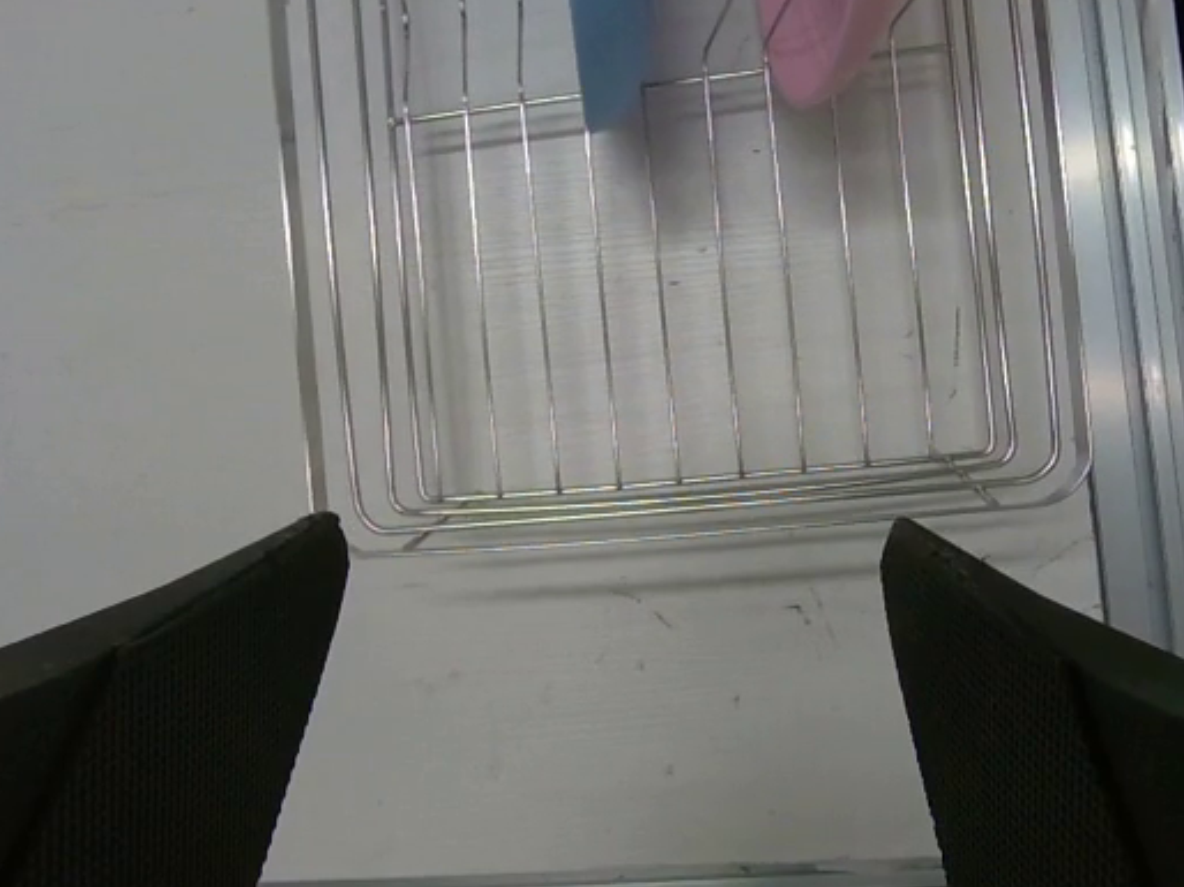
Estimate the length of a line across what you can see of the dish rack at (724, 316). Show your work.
Physical span ≈ 39.8 cm
Edges: (288, 219), (1055, 163)
Span in pixels = √((1055 - 288)² + (219 - 163)²) = 769 px
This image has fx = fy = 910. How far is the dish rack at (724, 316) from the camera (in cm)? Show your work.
Distance = focal length × physical span / span in pixels = 910 × 39.8 / 769 = 47.1 cm
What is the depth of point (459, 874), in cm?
47.7
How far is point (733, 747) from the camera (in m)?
0.46
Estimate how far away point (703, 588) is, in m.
0.46
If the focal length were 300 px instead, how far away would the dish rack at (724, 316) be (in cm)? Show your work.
Distance = focal length × physical span / span in pixels = 300 × 39.8 / 769 = 15.5 cm
